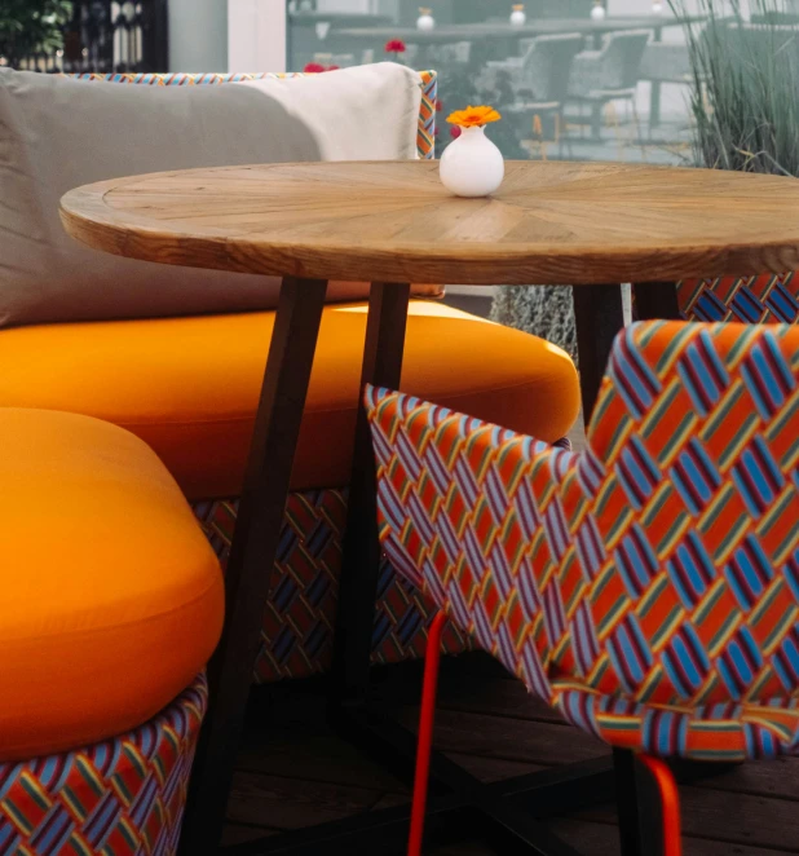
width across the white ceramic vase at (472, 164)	0.09 metres
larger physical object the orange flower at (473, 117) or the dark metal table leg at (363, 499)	The dark metal table leg
